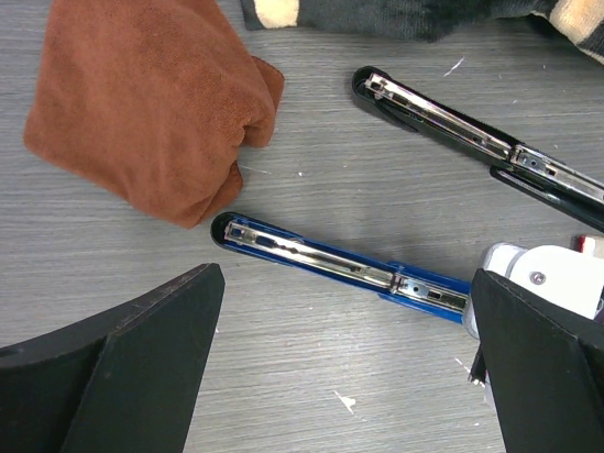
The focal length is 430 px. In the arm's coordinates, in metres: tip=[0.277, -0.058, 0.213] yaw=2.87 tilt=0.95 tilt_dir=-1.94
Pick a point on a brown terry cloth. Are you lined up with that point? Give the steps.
Brown terry cloth: at (152, 91)
Where the gripper would land if it went straight down: (314, 260)
Gap right in the picture ≈ -0.103 m
Gap up in the picture ≈ 0.100 m
Picture right, in the arm's axes = (cos(yaw), sin(yaw)) = (cos(2.87), sin(2.87)) = (-0.963, 0.268)
Picture up, in the arm's axes = (-sin(yaw), cos(yaw)) = (-0.268, -0.963)
Move = gap right * picture right + gap up * picture up = -0.103 * (-0.963, 0.268) + 0.100 * (-0.268, -0.963) = (0.072, -0.124) m
Target = tip + move = (0.277, -0.058) + (0.072, -0.124) = (0.349, -0.182) m
Length of the move = sqrt(0.072^2 + (-0.124)^2) = 0.143 m
Lined up (within 0.02 m)? 0.143 >= 0.02, so no
